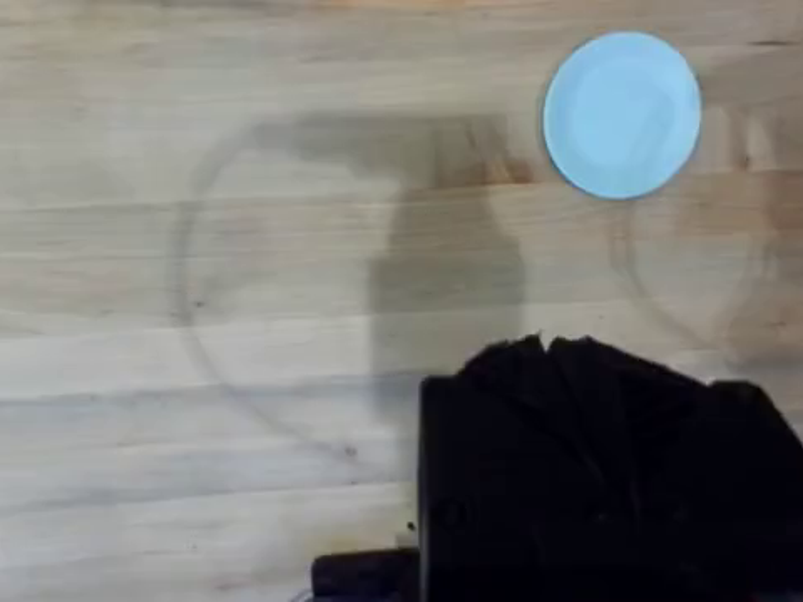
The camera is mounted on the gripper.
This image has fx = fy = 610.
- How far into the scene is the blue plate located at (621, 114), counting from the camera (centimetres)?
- 44.0 centimetres
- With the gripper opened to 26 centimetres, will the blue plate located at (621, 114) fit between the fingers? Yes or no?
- yes
